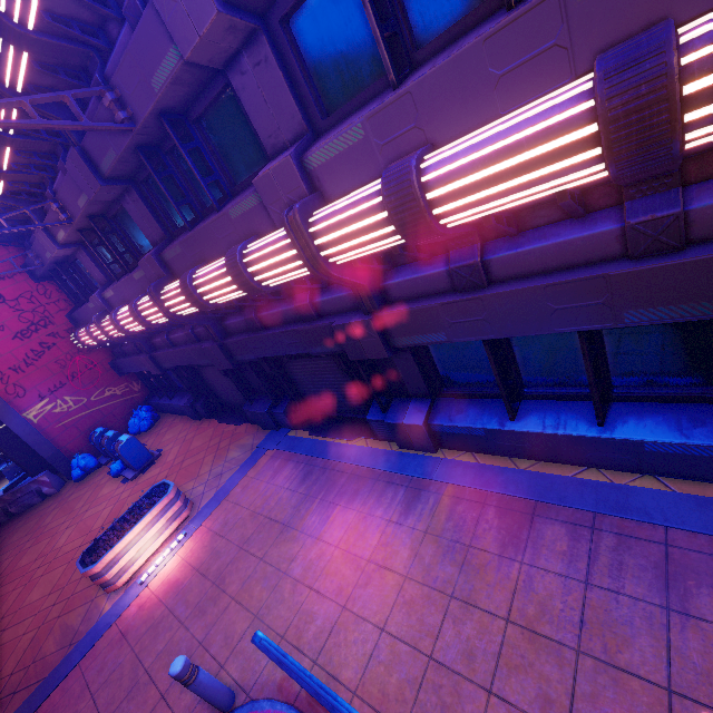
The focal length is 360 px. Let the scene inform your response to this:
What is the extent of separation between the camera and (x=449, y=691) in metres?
3.81

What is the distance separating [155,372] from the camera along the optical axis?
12797 millimetres

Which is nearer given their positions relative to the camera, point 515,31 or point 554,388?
point 515,31

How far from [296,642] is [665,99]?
22.4ft

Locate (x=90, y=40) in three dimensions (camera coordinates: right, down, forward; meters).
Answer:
(-4.10, -4.87, 5.50)

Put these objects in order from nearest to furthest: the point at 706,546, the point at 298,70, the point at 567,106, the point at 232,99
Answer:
1. the point at 567,106
2. the point at 706,546
3. the point at 298,70
4. the point at 232,99

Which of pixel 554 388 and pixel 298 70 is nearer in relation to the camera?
pixel 298 70

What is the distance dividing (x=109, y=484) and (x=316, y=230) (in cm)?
1273

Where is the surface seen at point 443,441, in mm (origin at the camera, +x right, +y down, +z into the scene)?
(1618, 1576, 6594)

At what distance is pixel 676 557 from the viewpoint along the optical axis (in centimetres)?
389

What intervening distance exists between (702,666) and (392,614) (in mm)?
3089

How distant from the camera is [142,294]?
360 inches

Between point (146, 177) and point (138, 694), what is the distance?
30.2 ft

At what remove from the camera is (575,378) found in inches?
205

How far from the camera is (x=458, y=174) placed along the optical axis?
3.22m

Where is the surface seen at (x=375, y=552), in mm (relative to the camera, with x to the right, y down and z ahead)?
(305, 3059, 5578)

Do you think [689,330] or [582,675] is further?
[689,330]

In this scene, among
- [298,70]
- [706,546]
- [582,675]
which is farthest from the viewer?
[298,70]

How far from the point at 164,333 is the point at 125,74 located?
7.46 m

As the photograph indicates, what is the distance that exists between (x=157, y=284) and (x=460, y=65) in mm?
7228

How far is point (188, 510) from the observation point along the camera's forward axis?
8.55 m

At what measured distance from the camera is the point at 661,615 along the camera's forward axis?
3.57 m

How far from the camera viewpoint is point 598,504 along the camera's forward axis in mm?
4676
